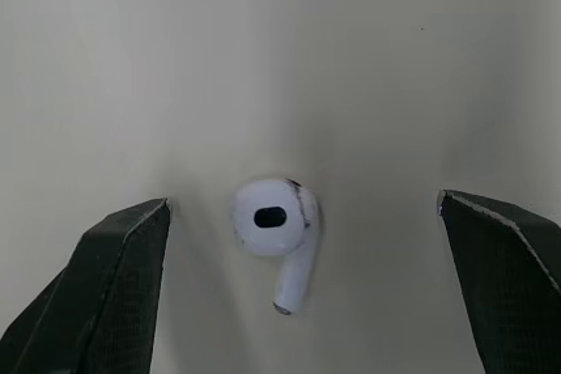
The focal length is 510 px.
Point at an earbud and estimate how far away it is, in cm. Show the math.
Position in the image: (273, 211)
Endpoints: (243, 247), (317, 247)
Apparent span = 317 - 243 = 74 px
True span ~ 1.5 cm
Distance = focal length * true span / apparent span = 510 * 1.5 / 74 = 10.3 cm
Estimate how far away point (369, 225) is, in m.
0.104
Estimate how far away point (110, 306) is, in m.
0.067
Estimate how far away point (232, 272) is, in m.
0.108
